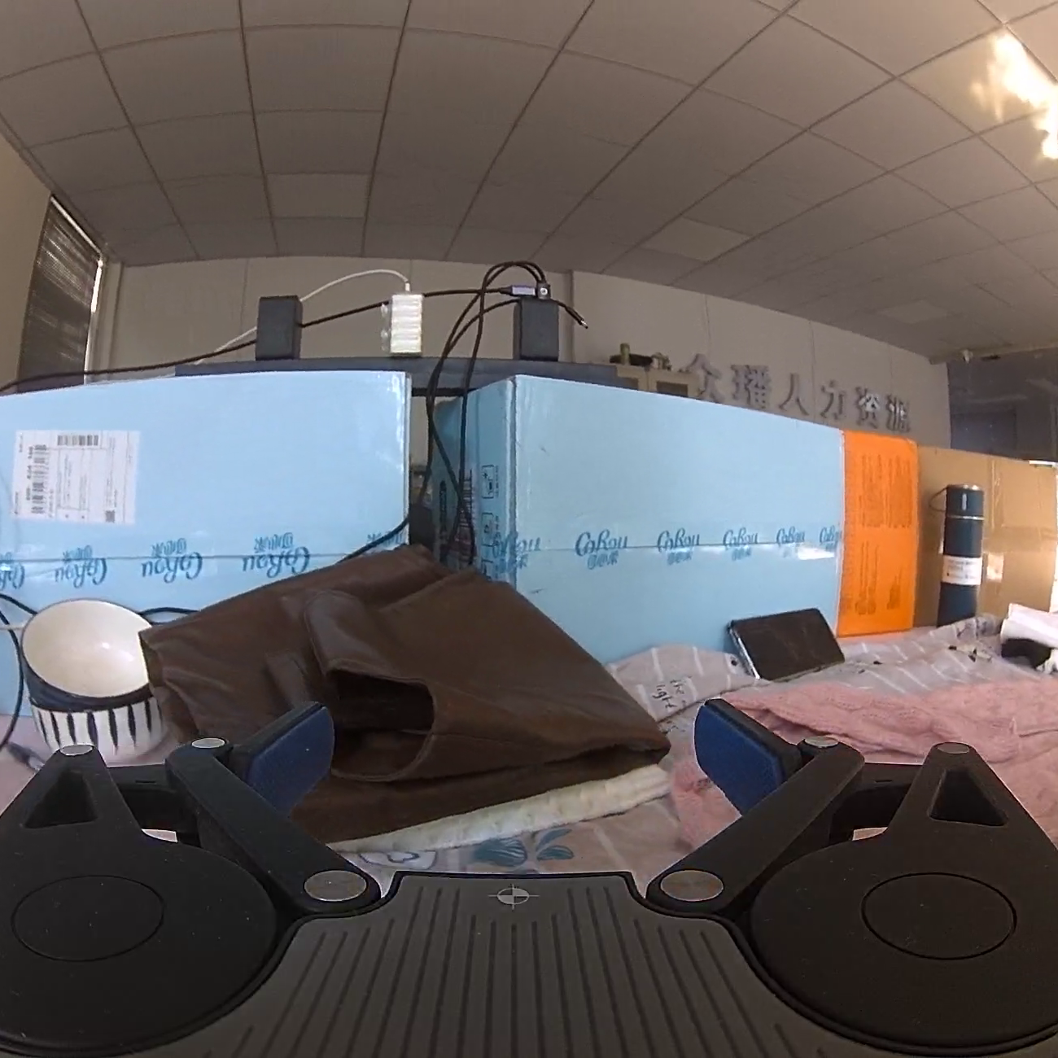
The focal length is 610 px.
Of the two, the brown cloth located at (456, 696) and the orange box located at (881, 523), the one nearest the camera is the brown cloth.
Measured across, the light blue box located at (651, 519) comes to 227 mm.
